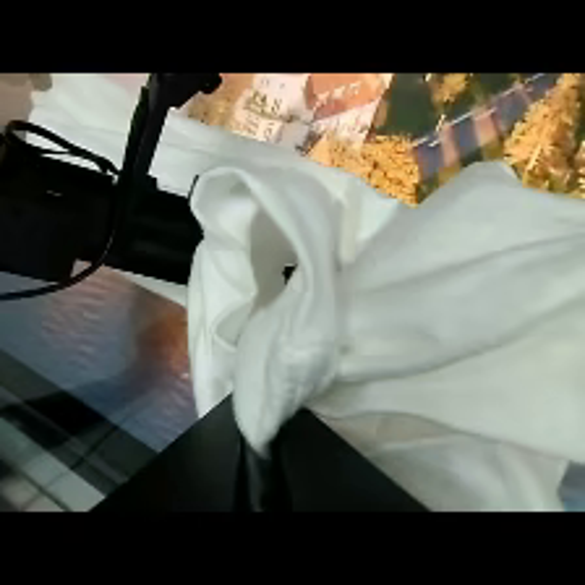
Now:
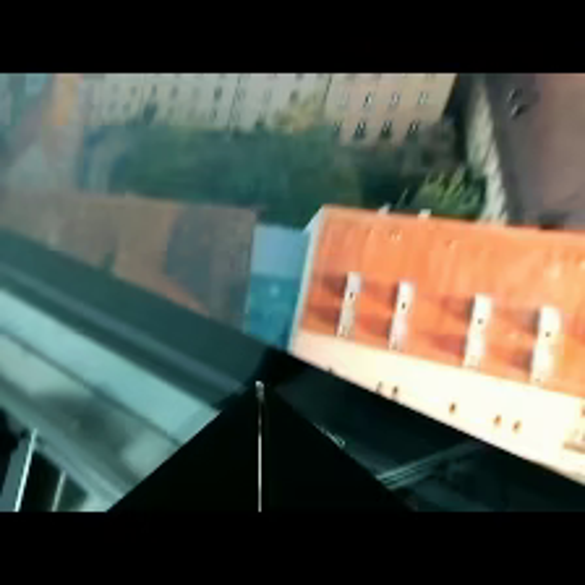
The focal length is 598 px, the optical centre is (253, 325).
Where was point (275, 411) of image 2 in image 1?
on the gripper
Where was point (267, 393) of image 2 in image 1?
on the gripper
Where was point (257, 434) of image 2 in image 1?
on the gripper
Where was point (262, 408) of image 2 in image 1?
on the gripper
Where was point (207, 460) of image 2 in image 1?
on the gripper
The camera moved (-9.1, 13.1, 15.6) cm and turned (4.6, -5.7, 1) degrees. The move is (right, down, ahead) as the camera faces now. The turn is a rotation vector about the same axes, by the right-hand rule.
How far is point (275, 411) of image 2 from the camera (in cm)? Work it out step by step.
Same point in image 1: it moves with the camera, so can't triangulate
Estimated depth ≈ 14.8 cm
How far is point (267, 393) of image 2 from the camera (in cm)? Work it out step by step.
Same point in image 1: it moves with the camera, so can't triangulate
Estimated depth ≈ 15.9 cm
